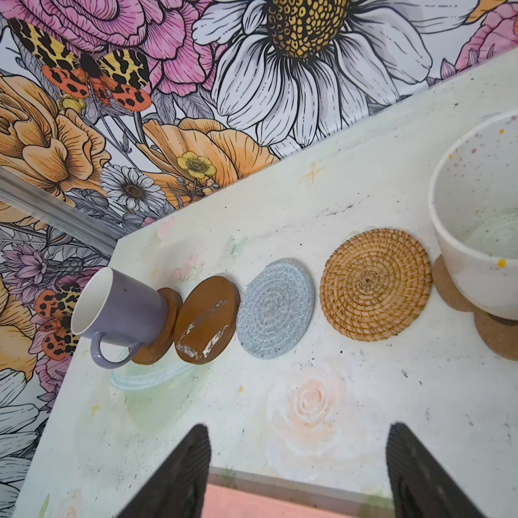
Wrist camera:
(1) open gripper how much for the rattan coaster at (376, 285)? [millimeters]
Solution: 107
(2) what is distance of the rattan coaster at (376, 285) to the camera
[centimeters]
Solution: 26.9
